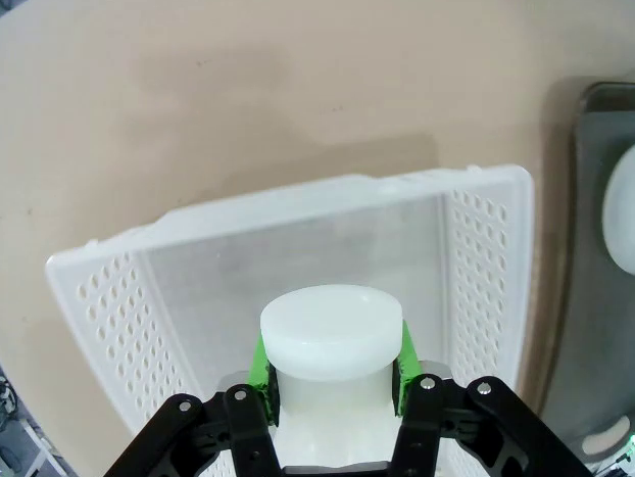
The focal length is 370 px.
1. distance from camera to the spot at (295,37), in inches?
Its depth is about 6.9 in.
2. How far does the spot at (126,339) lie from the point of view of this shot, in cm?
18.0 cm or so.
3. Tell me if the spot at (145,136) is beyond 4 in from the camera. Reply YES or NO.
YES
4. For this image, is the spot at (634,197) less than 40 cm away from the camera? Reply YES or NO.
YES
